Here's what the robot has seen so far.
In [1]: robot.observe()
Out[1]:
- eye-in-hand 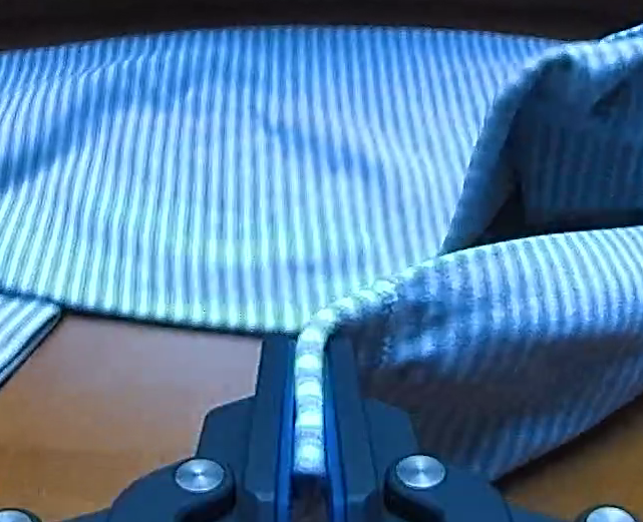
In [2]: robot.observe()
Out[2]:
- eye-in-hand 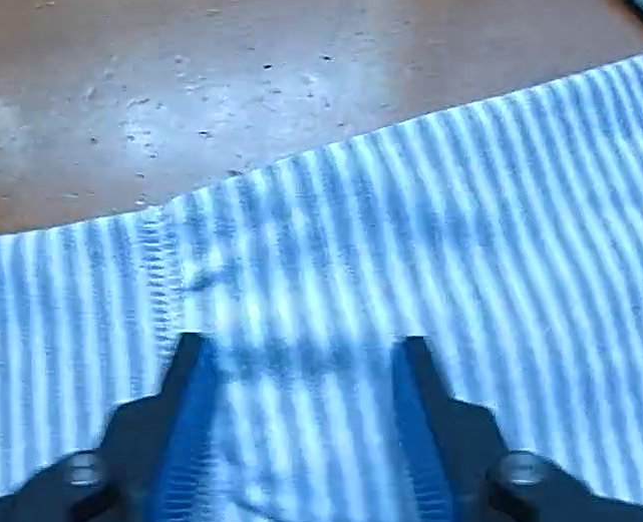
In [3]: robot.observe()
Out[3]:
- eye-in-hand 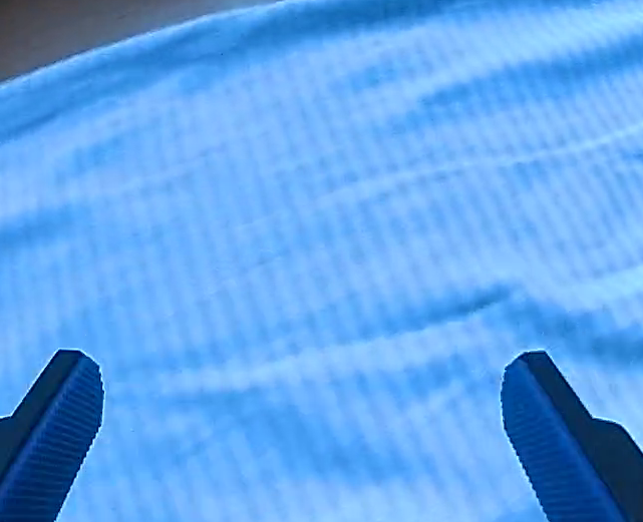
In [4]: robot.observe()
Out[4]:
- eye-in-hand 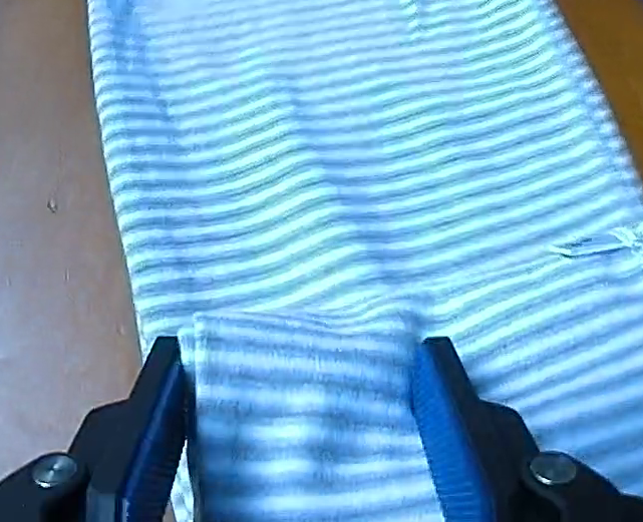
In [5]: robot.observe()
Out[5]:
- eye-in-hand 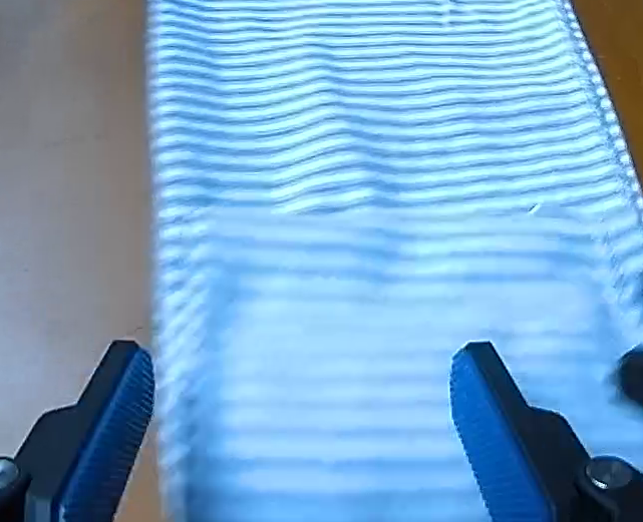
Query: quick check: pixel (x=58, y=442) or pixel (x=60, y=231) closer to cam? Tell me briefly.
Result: That's pixel (x=58, y=442).
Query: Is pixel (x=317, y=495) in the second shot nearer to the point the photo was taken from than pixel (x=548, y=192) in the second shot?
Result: yes
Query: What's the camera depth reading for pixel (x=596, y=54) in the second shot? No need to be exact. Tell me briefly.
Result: Approximately 162 millimetres.
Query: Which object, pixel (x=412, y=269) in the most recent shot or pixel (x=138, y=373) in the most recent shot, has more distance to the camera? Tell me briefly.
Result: Pixel (x=412, y=269) in the most recent shot, it's more distant.
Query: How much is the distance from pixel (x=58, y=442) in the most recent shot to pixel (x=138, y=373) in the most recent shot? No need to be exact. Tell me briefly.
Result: Straight line: 29 millimetres.
